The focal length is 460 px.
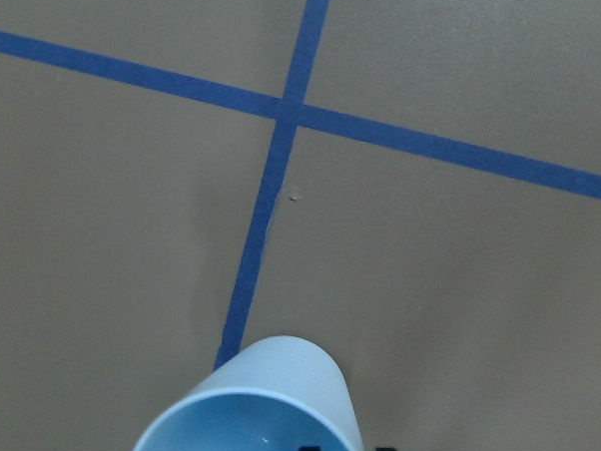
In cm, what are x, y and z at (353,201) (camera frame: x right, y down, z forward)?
(2.4, -1.1, 20.8)

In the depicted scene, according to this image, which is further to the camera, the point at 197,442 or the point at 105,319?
the point at 105,319

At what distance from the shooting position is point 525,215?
0.200 metres

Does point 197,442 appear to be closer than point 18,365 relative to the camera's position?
Yes

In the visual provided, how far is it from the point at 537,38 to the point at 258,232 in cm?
14.8

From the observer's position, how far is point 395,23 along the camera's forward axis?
0.200 metres

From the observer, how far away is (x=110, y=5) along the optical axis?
0.701 feet

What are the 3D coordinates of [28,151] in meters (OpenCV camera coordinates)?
(-0.131, -0.036, 0.223)

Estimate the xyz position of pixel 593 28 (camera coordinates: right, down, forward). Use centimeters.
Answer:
(12.4, -8.3, 19.2)

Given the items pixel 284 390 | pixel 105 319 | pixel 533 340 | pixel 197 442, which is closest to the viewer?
pixel 284 390

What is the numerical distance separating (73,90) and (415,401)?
0.710ft

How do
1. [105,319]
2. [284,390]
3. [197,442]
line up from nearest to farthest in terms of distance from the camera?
[284,390] < [197,442] < [105,319]

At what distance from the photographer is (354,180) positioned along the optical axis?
0.680 feet

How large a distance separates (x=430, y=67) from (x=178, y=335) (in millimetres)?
169

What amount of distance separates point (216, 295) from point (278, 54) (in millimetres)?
115

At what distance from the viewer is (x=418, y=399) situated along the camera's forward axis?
0.211m

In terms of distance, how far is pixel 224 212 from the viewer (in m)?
0.215

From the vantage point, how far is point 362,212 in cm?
20.8

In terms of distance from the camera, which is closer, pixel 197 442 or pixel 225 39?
pixel 197 442

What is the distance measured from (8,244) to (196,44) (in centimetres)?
13.4

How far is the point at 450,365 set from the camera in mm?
209

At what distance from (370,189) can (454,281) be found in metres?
0.056

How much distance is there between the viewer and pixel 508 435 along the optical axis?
20.8 cm
